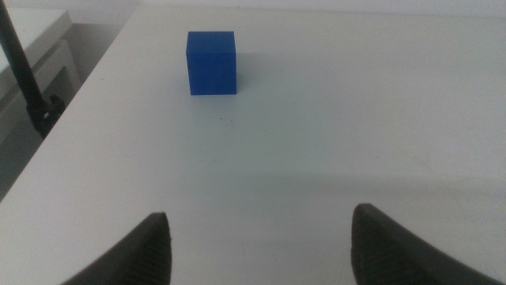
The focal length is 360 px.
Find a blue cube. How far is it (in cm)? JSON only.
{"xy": [211, 62], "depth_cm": 36.9}
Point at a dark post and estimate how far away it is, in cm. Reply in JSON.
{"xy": [23, 79], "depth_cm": 43.3}
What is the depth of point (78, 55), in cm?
65.4
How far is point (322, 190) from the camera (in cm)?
28.8
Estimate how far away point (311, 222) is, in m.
0.27
